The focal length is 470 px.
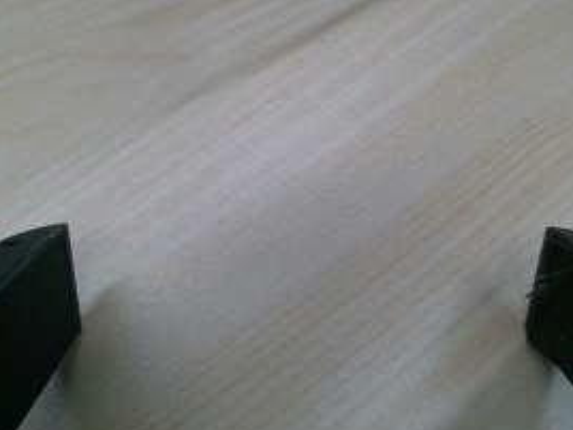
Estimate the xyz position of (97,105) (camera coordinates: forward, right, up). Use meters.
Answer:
(0.127, -0.053, 0.030)

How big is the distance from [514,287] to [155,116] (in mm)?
100

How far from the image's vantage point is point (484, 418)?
0.315 ft

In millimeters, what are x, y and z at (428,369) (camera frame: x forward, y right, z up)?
(100, 30, -33)

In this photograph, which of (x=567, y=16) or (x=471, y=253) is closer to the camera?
(x=471, y=253)

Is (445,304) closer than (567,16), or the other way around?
(445,304)

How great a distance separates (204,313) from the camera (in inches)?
4.03

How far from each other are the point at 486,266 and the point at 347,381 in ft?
0.140

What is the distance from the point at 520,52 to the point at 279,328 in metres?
0.108

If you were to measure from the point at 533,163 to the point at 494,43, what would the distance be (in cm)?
4.2

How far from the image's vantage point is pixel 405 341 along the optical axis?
0.334ft

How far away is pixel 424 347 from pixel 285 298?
0.104 feet

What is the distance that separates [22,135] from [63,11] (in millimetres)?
48

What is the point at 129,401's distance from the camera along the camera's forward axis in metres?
0.094

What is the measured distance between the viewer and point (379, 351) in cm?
10.1

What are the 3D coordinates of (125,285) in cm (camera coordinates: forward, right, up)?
(10.5, -3.7, -1.6)

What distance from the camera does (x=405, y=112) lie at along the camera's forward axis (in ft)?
0.422

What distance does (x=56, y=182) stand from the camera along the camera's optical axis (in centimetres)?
11.6

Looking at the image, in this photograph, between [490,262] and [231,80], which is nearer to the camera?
[490,262]

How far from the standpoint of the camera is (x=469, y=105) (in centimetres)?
13.0

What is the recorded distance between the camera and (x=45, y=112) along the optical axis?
125mm
